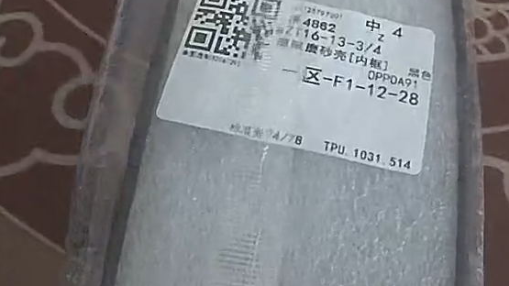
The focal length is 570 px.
Input: What's the distance from my viewpoint to the white label in m?
Output: 0.124
Input: Whats the length of the white label
(in m)
Output: 0.058
